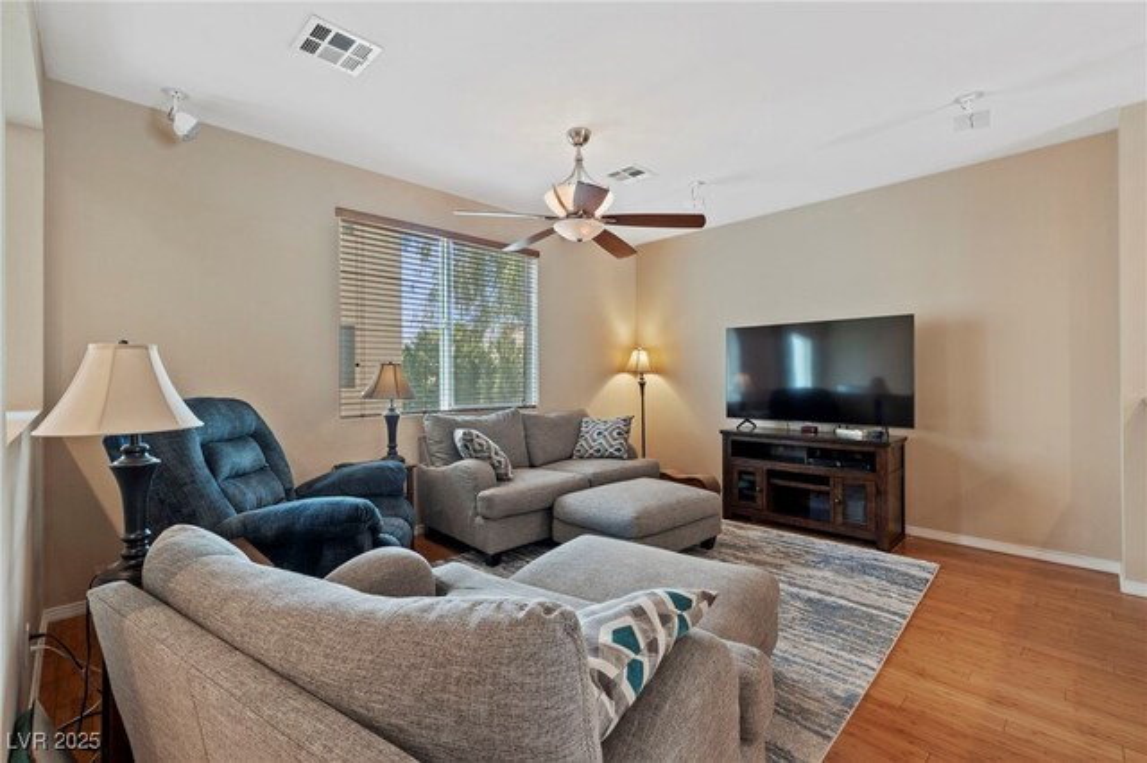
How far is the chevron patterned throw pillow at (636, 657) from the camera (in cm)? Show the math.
Edge pixels: (715, 593), (600, 739)
Actual size ≈ 32.0 cm
Size in pixels = √((715 − 600)² + (739 − 593)²) = 186 px
Focal length ≈ 520 px
Depth = focal length × actual size / size in pixels = 520 × 32.0 / 186 = 89.5 cm
